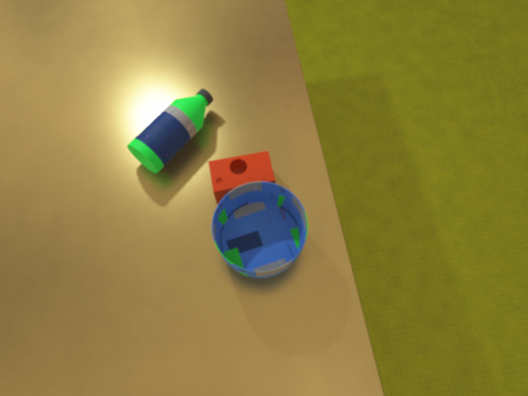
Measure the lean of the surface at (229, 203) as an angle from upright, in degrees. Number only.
4
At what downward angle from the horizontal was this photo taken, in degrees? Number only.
66
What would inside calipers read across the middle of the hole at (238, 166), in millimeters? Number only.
29
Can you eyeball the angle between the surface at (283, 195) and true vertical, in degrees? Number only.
3
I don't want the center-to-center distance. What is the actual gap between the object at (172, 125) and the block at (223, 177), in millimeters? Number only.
66
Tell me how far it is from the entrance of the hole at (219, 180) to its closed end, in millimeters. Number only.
4
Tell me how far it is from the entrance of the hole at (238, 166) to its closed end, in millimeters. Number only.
21
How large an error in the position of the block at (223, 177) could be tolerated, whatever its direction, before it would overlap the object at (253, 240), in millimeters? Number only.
6
